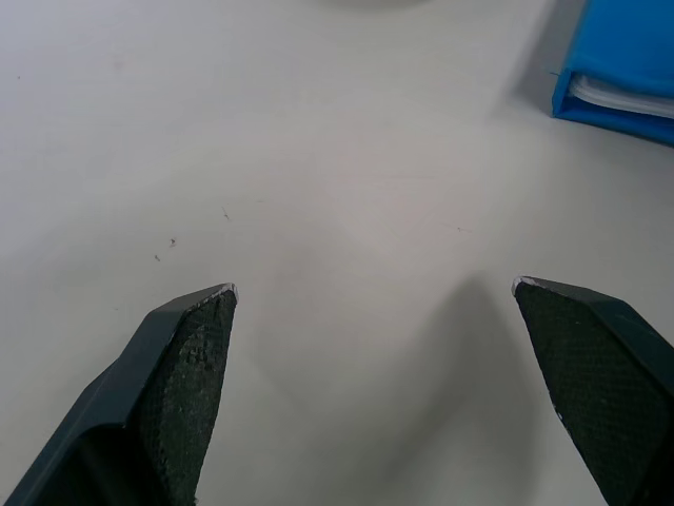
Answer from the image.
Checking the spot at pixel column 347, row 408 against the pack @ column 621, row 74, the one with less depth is the spot at pixel column 347, row 408.
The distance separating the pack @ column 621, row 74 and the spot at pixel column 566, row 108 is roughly 2.0cm.
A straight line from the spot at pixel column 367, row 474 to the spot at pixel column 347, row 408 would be 1.6cm long.
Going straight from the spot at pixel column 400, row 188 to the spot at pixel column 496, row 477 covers 8.7cm.
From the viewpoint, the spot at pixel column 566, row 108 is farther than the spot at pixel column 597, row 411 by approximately 8.2cm.
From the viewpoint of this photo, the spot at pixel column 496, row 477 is 9.3cm away.
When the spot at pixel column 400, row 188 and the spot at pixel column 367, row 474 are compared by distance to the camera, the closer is the spot at pixel column 367, row 474.
